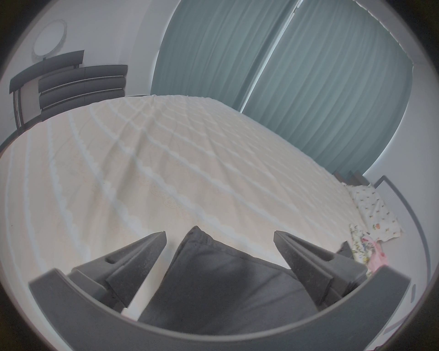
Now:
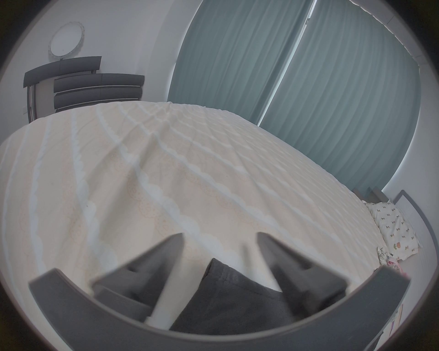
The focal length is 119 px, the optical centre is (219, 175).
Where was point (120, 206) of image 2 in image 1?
[127, 181]
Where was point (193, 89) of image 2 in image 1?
[177, 76]
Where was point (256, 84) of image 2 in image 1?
[240, 70]
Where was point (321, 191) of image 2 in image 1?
[289, 170]
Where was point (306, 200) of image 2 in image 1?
[268, 177]
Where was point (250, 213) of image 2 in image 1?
[213, 183]
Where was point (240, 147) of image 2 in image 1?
[214, 134]
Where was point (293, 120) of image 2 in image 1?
[275, 106]
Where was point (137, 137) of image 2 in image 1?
[130, 133]
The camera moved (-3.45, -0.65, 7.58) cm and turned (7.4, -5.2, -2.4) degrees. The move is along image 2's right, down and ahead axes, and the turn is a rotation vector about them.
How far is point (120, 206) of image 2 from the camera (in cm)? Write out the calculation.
In image 1: (127, 181)
Lens distortion: too large to triangulate
Estimated depth ≈ 9.4 cm
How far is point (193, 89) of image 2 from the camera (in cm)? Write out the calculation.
In image 1: (177, 76)
Lens distortion: too large to triangulate
Estimated depth ≈ 146.1 cm
